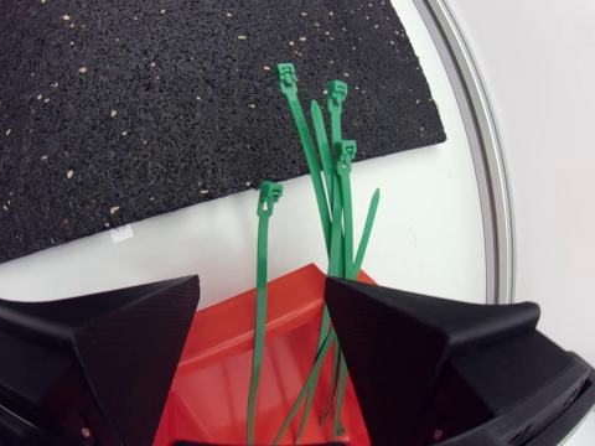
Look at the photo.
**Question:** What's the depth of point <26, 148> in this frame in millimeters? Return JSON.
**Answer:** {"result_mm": 111}

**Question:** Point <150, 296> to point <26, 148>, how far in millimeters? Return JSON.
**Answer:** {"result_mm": 152}

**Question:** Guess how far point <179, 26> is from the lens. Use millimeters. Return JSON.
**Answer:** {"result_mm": 150}

